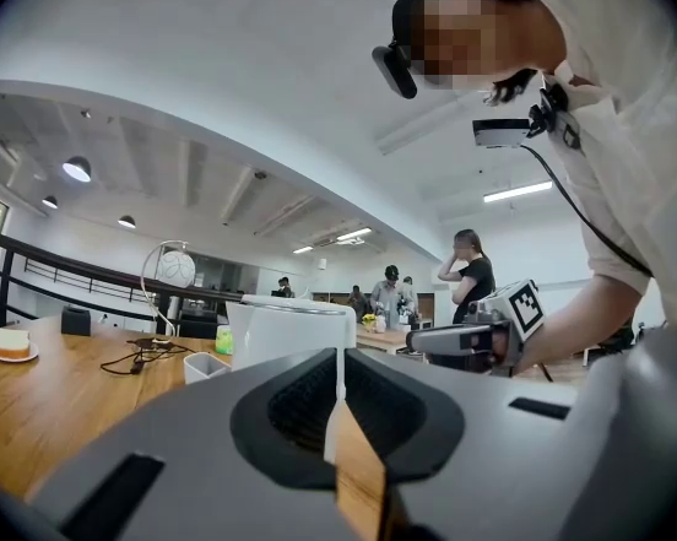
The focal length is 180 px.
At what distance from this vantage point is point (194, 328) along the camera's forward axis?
120.4cm

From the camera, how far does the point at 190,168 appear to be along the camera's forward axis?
335.6cm

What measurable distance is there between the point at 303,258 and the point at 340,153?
5542 millimetres

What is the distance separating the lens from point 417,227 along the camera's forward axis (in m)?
3.37

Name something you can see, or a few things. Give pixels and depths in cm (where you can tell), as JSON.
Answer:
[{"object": "kettle", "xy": [291, 330], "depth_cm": 17.2}, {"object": "small white tray", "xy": [207, 367], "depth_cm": 40.7}, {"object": "cable", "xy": [140, 353]}]

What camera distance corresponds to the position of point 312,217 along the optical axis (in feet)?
17.30

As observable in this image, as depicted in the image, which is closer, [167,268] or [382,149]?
[167,268]

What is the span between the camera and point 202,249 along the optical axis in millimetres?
5363

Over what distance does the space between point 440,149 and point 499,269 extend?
2893 millimetres

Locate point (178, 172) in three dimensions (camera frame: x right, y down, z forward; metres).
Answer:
(-3.959, -2.377, 3.342)

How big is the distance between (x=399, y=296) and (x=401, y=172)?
2.37 metres

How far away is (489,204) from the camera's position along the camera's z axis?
3.45 m

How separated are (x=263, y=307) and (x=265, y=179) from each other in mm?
4523

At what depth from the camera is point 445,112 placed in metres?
1.80

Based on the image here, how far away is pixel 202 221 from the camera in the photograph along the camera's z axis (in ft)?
17.55

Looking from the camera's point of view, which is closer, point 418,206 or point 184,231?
point 418,206

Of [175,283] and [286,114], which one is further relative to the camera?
[286,114]

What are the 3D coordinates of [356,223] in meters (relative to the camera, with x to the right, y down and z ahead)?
(0.507, -1.322, 5.117)
